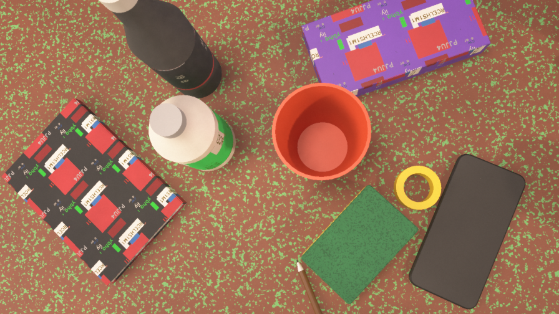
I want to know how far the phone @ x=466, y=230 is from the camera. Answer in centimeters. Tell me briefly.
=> The depth is 51 centimeters.
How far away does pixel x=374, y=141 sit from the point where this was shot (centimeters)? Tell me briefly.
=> About 53 centimeters.
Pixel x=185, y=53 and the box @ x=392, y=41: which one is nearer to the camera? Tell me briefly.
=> I'd say pixel x=185, y=53.
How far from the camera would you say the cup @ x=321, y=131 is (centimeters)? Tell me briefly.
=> The camera is 54 centimeters from the cup @ x=321, y=131.
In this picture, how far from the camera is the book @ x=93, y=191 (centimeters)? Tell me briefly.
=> Approximately 55 centimeters.
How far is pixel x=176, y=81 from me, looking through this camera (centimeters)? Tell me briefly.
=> Pixel x=176, y=81 sits about 49 centimeters away.
